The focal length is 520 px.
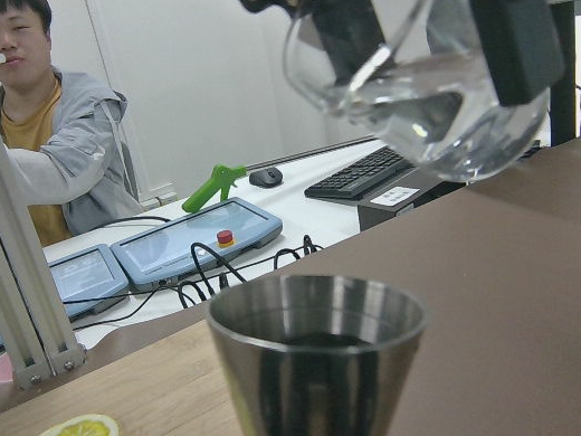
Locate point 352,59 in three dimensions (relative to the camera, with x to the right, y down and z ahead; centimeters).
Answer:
(1.7, -4.4, 14.6)

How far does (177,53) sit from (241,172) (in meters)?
1.563

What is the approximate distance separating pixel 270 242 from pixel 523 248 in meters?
0.482

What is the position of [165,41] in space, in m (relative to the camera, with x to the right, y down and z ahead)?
(-0.591, -0.835, 2.426)

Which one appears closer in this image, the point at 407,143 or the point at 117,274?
the point at 407,143

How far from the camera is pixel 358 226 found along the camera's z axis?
0.988 meters

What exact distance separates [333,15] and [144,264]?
33.05 inches

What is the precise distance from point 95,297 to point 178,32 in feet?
6.303

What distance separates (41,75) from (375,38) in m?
1.250

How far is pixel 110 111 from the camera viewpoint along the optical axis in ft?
4.202

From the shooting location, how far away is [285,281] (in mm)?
137

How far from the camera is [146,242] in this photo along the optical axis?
40.24 inches

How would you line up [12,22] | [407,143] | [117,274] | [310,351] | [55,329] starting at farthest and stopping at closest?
[12,22] → [117,274] → [55,329] → [407,143] → [310,351]

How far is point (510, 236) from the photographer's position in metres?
0.649

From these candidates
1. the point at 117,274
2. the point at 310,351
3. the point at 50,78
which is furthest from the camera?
the point at 50,78

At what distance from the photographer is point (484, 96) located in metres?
0.146

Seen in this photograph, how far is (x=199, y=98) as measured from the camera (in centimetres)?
258.2

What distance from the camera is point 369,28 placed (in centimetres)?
14.1

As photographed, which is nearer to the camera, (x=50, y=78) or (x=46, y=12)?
(x=46, y=12)

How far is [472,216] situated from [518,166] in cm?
20.4

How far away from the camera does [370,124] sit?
0.161 meters

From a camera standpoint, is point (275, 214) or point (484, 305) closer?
point (484, 305)

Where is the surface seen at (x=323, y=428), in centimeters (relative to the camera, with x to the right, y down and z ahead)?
(0.6, 4.1, 10.2)
